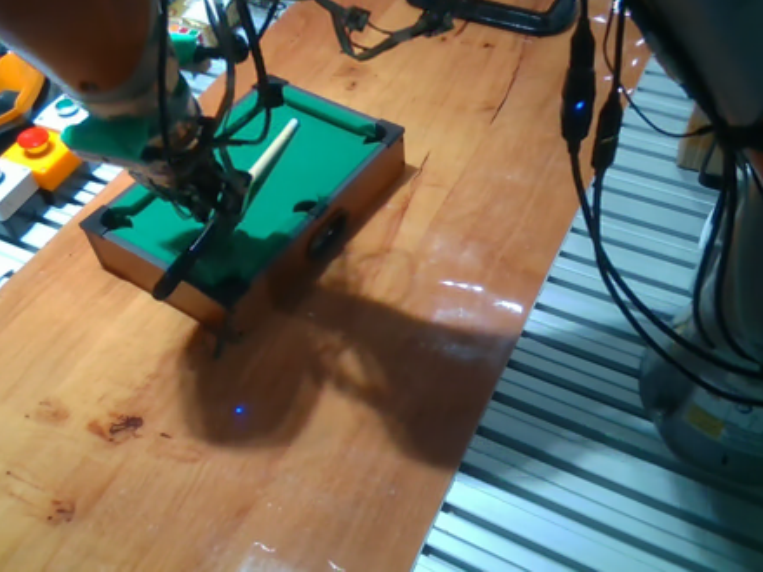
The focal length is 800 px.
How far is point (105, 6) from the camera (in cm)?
56.5
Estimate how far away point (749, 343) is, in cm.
67.3
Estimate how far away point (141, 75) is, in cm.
64.8
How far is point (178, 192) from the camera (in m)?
0.857
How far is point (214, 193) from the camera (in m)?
0.867
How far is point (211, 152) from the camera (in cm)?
81.1
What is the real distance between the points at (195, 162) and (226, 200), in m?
0.099
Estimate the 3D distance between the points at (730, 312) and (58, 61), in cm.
57.7
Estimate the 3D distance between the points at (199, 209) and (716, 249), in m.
0.558
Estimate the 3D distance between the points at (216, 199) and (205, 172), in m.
0.060
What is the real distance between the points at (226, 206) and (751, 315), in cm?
53.8
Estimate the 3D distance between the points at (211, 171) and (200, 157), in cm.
2.7
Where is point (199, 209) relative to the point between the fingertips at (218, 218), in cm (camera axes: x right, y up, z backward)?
-1.9, 0.9, 1.2
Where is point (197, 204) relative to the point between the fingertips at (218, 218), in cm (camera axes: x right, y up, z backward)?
-2.0, 1.5, 1.9
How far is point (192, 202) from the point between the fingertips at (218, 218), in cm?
4.1
